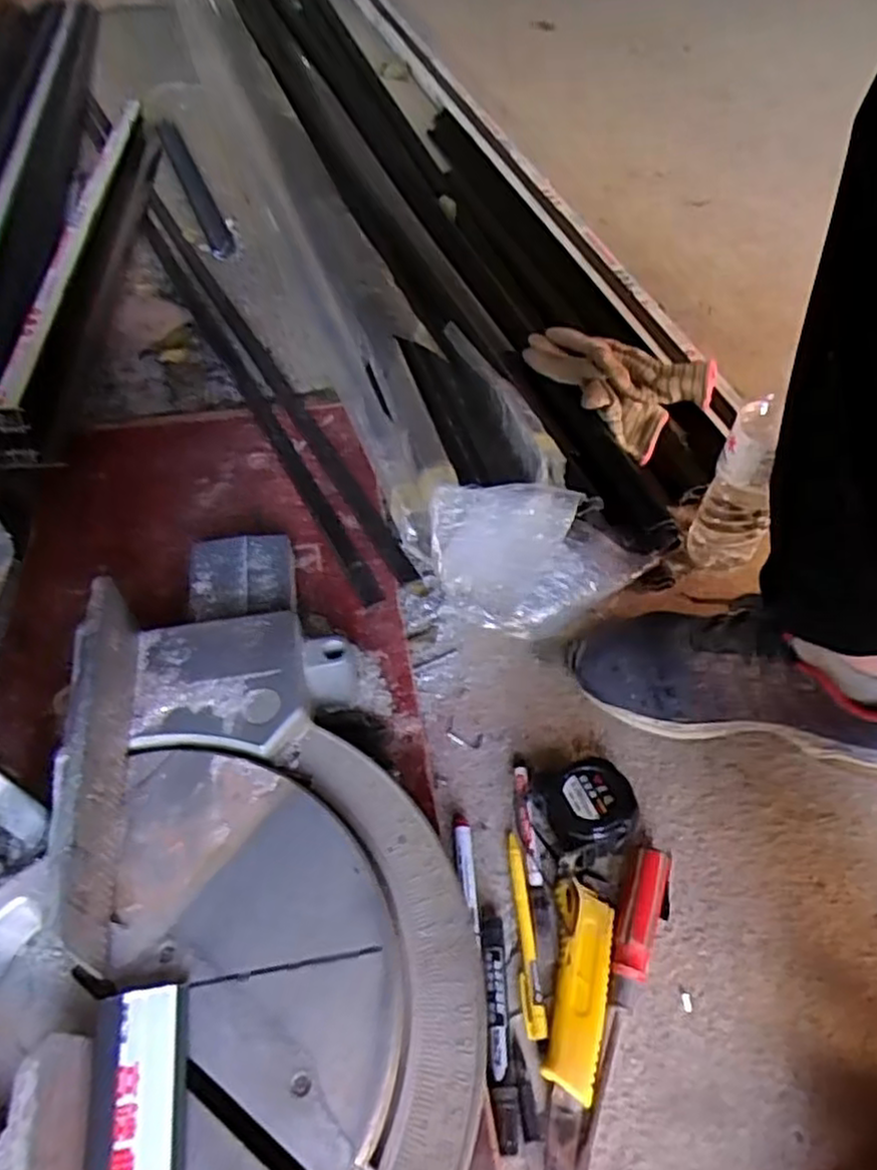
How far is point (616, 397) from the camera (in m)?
0.772
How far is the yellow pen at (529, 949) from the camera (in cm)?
49.5
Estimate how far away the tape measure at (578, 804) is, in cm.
52.7
